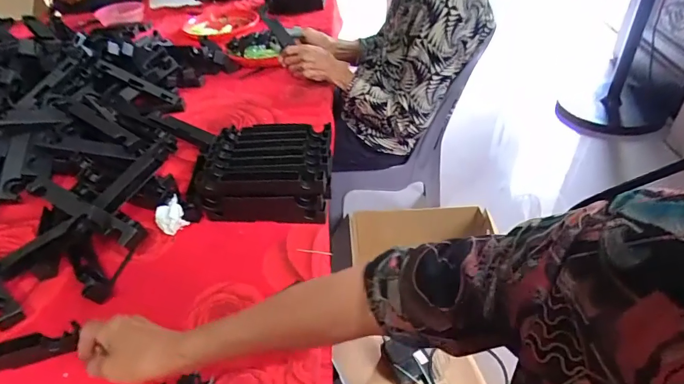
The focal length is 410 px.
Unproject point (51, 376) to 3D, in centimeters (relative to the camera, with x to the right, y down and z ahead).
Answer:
(-34.5, 22.0, 48.7)

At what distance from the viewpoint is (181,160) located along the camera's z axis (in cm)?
82.0

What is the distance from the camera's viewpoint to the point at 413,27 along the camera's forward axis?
2.691 ft

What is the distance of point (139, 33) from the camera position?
4.729 ft

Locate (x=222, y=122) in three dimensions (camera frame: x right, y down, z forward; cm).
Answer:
(-28.6, -16.6, 97.8)

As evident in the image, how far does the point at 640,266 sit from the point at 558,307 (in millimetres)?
51

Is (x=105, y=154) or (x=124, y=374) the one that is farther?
(x=105, y=154)

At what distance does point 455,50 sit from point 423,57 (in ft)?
0.205

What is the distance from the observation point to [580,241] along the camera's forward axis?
0.247 m

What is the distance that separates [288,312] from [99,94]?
818mm

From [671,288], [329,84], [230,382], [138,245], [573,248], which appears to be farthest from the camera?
[329,84]

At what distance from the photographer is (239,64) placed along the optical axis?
3.853 feet

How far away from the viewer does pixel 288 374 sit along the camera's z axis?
469 mm

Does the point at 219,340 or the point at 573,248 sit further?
the point at 219,340

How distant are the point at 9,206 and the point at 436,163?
0.962 m

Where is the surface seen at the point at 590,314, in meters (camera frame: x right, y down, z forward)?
(0.145, 0.072, 0.239)

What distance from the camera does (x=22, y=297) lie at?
57.1cm

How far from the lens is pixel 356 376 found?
77.6cm

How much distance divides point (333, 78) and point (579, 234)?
2.646 feet

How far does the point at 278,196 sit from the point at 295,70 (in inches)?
18.39

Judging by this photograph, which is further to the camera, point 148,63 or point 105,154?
point 148,63

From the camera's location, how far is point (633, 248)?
0.222 metres

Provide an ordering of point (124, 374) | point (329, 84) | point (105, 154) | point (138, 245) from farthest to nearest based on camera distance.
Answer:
point (329, 84) → point (105, 154) → point (138, 245) → point (124, 374)
